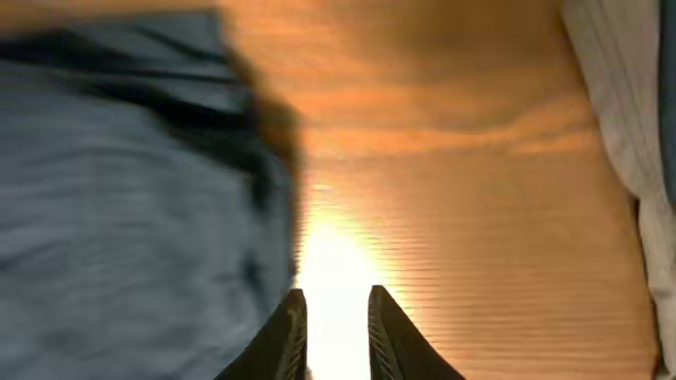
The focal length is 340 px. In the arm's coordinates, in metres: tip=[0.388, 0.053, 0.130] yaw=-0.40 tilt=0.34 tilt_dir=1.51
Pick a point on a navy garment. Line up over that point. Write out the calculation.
Navy garment: at (126, 211)
Going straight down, the gripper lands at: (360, 216)
Gap right in the picture ≈ -0.181 m
Gap up in the picture ≈ -0.004 m
Picture right, in the arm's axes = (cos(yaw), sin(yaw)) = (cos(-0.40), sin(-0.40)) = (0.921, -0.389)
Picture up, in the arm's axes = (-sin(yaw), cos(yaw)) = (0.389, 0.921)
Move = gap right × picture right + gap up × picture up = -0.181 × (0.921, -0.389) + (-0.004) × (0.389, 0.921) = (-0.168, 0.067) m
Target = tip + move = (0.388, 0.053) + (-0.168, 0.067) = (0.220, 0.120) m
Distance to move = √((-0.168)² + 0.067²) = 0.181 m
Lined up before moving (within 0.02 m)? 0.181 ≥ 0.02, so no
